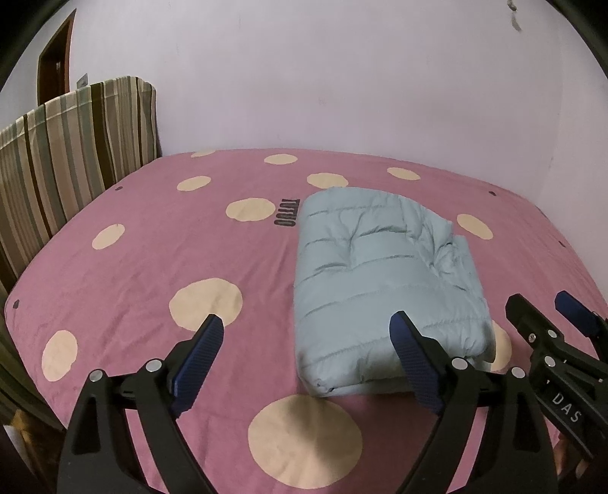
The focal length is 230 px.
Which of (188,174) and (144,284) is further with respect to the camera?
(188,174)

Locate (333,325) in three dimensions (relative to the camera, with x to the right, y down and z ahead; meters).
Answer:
(0.023, 0.060, 0.198)

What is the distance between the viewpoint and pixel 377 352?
16.8 centimetres

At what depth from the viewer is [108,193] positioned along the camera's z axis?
638mm

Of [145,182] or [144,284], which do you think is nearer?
[144,284]

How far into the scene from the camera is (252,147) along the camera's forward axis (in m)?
0.89

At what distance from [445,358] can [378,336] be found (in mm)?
108

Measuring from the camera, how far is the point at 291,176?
62.9 centimetres

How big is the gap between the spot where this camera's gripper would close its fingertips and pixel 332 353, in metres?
0.07

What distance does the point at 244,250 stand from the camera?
15.44 inches

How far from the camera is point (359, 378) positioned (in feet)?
0.55

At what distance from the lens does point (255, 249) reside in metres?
0.39

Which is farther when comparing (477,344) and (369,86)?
(369,86)

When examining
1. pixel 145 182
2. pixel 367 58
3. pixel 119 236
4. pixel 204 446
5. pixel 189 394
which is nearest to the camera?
pixel 189 394

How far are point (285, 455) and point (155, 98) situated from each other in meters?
1.32

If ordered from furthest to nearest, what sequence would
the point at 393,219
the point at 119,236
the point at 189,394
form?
the point at 119,236
the point at 393,219
the point at 189,394

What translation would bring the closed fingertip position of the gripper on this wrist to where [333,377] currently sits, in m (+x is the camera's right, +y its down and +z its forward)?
(0.022, 0.063, 0.040)

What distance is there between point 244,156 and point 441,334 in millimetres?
824

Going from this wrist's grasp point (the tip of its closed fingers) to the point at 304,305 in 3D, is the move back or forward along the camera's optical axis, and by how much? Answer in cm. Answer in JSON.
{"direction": "forward", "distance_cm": 10.2}

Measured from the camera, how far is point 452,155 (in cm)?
72.5

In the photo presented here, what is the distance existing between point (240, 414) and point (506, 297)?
44.8cm

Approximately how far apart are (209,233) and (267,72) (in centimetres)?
67.8

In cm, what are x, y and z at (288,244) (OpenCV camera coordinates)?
(-3.0, -1.9, 40.7)

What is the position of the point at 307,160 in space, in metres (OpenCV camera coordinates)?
(0.003, -0.316, 0.739)

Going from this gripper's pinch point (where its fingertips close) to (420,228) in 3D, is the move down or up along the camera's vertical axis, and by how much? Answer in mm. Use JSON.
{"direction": "up", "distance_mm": 72}

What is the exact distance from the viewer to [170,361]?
0.231ft

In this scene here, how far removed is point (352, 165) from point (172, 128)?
854 mm
